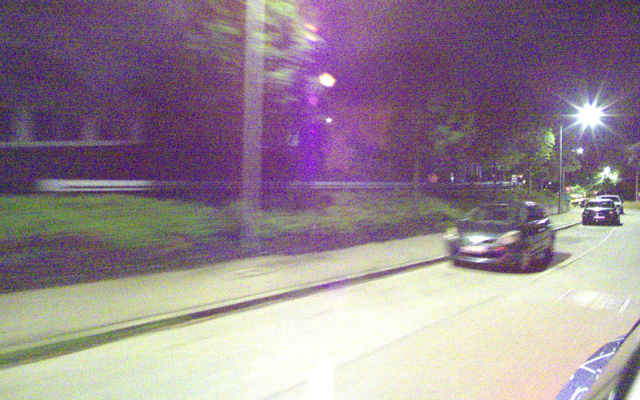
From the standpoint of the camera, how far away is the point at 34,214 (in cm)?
695

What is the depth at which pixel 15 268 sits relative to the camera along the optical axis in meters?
5.64

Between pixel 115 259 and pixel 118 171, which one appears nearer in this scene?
pixel 115 259

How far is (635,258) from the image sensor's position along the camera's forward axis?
8.87m

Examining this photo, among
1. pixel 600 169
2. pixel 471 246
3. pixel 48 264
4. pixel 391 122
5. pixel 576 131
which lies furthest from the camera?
pixel 600 169

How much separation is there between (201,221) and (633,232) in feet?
58.5

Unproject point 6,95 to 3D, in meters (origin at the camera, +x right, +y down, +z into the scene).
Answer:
(-13.60, -4.35, 14.69)

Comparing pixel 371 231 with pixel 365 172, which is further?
pixel 365 172

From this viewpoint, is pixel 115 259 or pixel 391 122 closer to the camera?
pixel 115 259

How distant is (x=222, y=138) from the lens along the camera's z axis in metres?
12.0

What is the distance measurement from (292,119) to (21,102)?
1257 centimetres

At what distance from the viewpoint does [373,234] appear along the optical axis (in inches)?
451

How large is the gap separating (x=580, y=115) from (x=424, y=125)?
22.6 meters

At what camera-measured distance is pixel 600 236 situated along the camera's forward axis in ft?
46.0

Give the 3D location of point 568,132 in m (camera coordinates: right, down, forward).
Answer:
(26.23, -6.83, 37.25)

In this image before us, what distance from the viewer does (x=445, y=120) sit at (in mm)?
15443

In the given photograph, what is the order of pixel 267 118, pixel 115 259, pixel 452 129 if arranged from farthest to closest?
pixel 452 129 → pixel 267 118 → pixel 115 259

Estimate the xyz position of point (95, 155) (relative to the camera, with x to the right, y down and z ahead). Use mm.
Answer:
(-11026, -2108, 16812)

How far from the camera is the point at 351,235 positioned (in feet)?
36.1

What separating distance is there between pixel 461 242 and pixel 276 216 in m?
5.20

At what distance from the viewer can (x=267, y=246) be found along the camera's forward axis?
851 cm

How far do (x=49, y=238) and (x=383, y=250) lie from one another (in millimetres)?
7233

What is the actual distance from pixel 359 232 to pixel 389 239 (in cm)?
101
